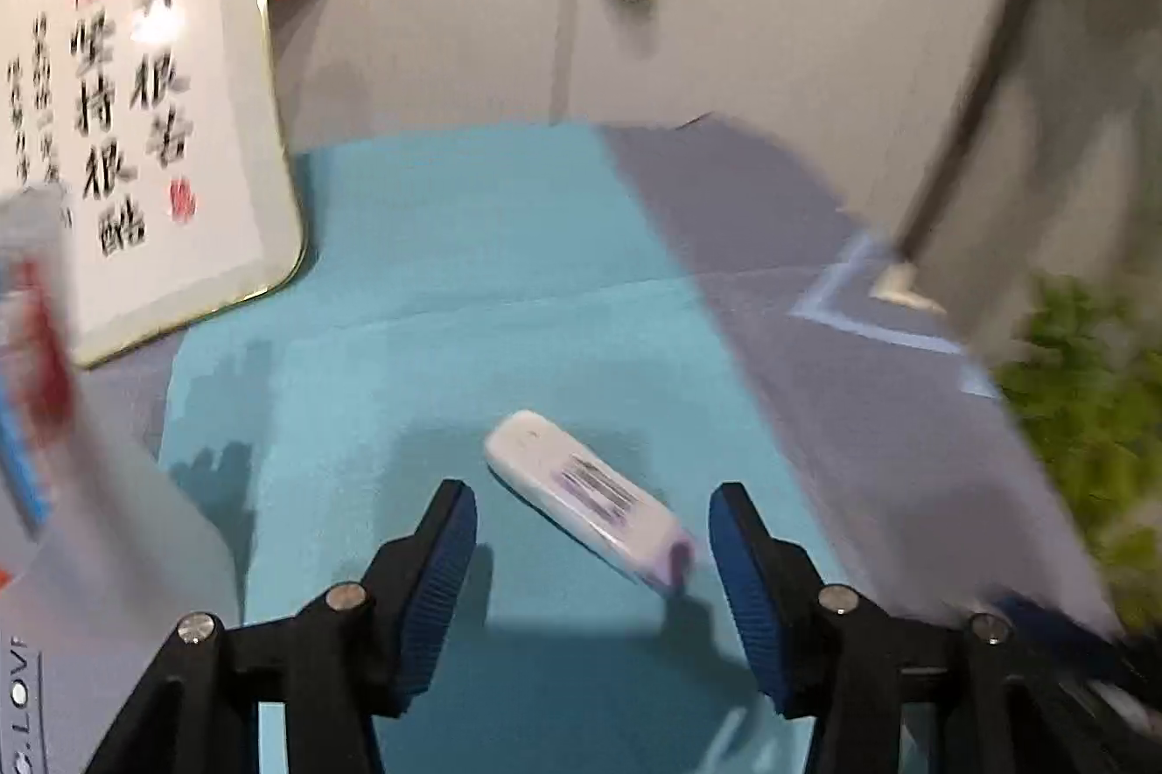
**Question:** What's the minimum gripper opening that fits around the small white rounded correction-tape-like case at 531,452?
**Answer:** Just about 2.4 cm.

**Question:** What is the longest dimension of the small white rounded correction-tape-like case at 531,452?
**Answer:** It's 7.9 cm long.

